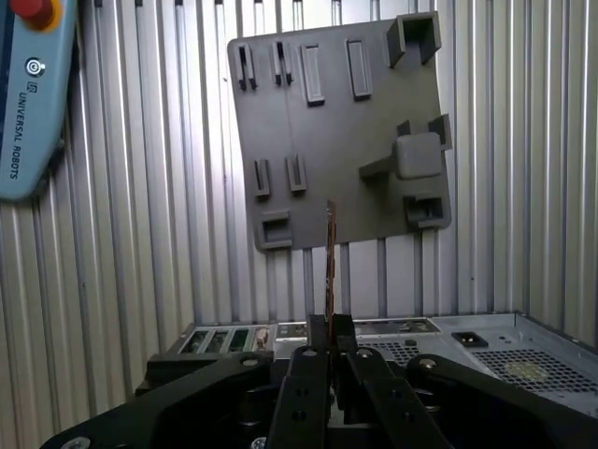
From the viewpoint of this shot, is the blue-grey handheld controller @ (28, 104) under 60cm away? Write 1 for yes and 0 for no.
1

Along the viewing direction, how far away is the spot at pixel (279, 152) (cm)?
37.2cm.

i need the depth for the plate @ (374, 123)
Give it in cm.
37.3cm.

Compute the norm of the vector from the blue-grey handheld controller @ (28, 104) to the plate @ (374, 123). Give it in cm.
32.5cm.

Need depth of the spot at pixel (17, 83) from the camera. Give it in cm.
33.1cm.

